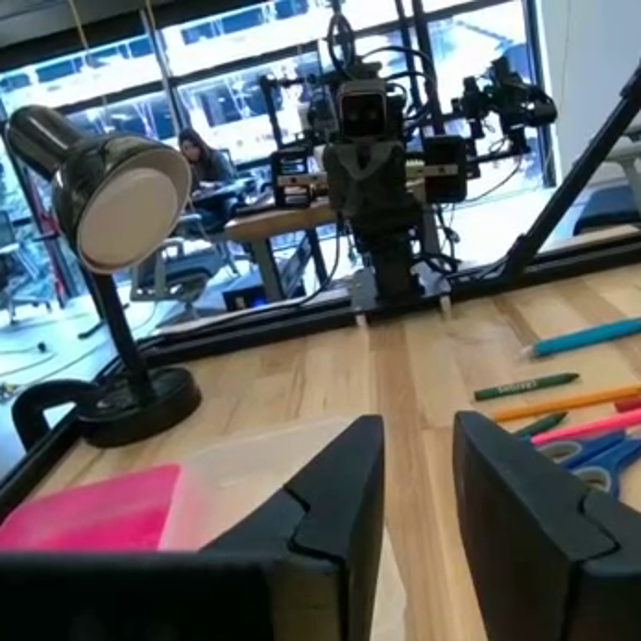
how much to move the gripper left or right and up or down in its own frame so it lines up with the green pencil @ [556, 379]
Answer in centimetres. 14.7 cm to the right; 14.7 cm down.
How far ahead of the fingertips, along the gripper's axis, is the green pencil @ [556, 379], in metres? About 0.362 m.
